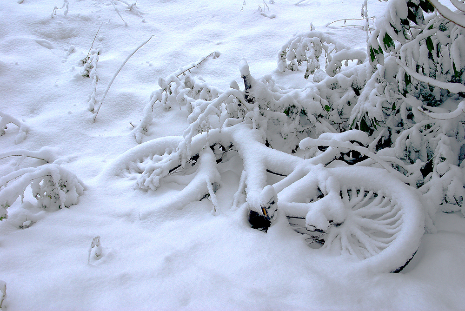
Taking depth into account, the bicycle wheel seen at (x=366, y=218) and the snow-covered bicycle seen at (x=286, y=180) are 0.45m apart.
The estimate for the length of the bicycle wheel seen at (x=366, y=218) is 0.65m.
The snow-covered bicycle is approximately 0.53m in width.
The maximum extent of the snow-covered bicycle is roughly 1.62m.
